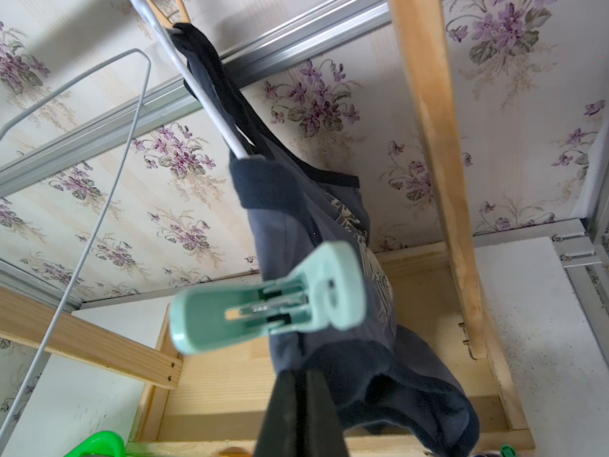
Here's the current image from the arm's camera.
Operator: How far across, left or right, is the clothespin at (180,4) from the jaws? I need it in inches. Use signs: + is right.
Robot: -4.8
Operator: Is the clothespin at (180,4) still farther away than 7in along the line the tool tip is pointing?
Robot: Yes.
